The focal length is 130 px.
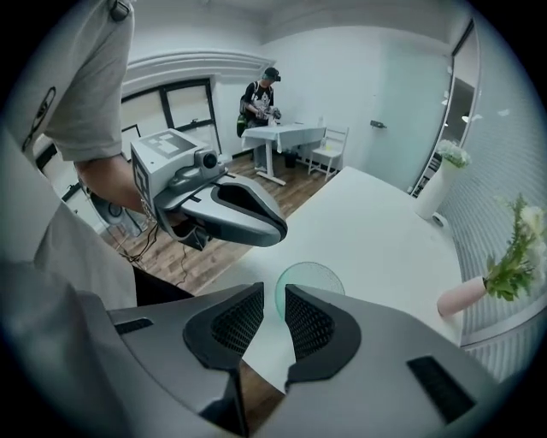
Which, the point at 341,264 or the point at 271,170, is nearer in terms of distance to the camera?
the point at 341,264

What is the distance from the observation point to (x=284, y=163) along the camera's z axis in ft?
7.899

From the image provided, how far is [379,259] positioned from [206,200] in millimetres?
398

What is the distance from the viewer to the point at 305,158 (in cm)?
230.7

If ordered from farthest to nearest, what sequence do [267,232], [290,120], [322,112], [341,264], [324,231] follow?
[290,120]
[322,112]
[324,231]
[341,264]
[267,232]

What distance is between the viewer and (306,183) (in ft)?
6.317

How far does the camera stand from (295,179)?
2.011 meters

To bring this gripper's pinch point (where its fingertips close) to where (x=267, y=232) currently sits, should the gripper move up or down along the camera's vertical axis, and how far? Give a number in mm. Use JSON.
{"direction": "up", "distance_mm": 43}

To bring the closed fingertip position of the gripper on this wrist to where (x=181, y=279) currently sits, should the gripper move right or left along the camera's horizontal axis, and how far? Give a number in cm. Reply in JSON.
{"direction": "left", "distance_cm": 80.1}

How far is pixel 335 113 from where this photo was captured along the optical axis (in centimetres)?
151.6

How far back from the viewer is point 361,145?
1563 mm

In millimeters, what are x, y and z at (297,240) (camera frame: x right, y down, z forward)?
(60, 51, 322)

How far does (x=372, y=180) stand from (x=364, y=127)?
5.216 feet

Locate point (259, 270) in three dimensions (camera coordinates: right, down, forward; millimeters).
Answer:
(-30, 109, 270)

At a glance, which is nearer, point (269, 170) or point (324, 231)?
point (324, 231)

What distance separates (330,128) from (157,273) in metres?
2.967

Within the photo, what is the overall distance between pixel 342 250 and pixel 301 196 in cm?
148.0

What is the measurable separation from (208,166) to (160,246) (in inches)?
62.07

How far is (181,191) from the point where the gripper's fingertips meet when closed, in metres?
0.129

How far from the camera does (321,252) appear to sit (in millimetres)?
298

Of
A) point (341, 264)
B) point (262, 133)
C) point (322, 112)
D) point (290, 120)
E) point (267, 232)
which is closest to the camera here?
point (267, 232)

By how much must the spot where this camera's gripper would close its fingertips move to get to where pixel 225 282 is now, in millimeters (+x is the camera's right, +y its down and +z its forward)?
(-95, 79, 143)

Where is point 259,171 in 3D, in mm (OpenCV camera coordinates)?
(-237, -844, 2119)

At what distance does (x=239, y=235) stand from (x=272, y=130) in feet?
5.353

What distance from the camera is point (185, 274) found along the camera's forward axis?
97.3 cm

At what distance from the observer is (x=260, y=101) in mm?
1404
